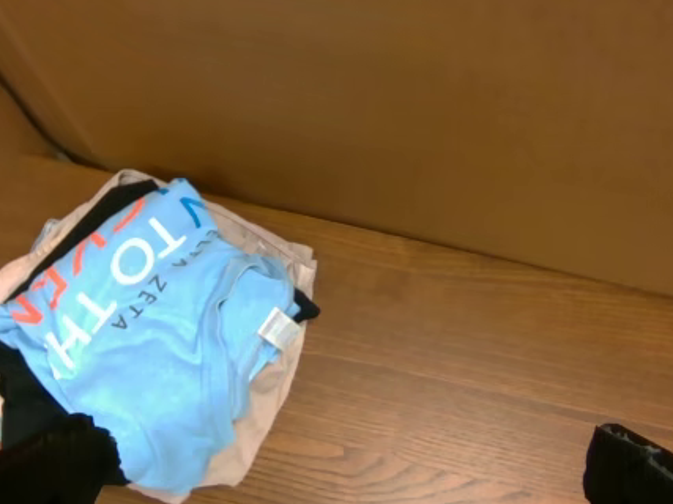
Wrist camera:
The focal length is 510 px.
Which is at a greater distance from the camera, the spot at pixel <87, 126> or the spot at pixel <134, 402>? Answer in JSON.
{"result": "spot at pixel <87, 126>"}
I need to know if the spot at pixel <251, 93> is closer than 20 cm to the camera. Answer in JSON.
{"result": false}
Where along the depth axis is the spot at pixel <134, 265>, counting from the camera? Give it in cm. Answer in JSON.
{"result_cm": 44.5}
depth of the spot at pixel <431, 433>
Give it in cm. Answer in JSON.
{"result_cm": 51.5}
